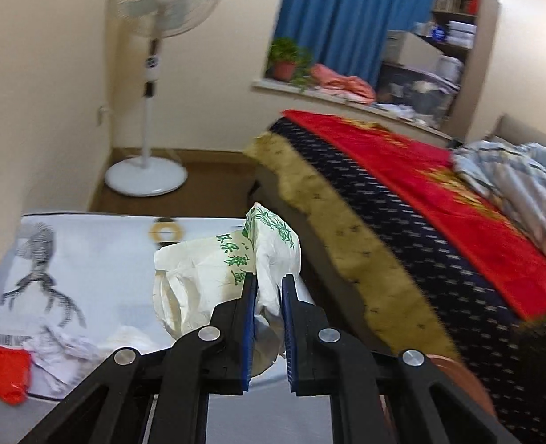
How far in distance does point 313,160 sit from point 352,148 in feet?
0.40

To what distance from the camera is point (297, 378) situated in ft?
0.22

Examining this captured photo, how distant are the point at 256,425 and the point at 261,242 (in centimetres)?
23.3

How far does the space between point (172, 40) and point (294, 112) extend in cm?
71.1

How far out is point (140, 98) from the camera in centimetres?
115.4

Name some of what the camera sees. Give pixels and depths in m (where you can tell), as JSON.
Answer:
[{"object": "white pedestal fan", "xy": [151, 71], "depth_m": 0.928}, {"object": "red blanket", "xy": [462, 207], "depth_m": 0.541}, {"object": "potted plant", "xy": [285, 55], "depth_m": 1.461}, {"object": "rumpled striped quilt", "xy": [545, 189]}]

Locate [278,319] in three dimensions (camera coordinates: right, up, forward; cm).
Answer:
(0.2, -4.0, 10.8)

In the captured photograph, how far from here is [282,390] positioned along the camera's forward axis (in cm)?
27.7

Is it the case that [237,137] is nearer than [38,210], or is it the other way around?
[38,210]

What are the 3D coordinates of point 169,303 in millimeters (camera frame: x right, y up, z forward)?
(-51, -41, 125)

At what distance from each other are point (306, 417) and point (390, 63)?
2571mm

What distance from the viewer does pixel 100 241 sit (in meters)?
0.39

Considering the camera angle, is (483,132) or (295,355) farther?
(483,132)

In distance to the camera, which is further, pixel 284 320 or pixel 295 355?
pixel 284 320

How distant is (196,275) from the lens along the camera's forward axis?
4.93 inches

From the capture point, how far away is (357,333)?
23.45 inches

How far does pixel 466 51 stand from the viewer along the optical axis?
1705mm

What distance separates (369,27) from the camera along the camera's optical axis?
1.87 meters
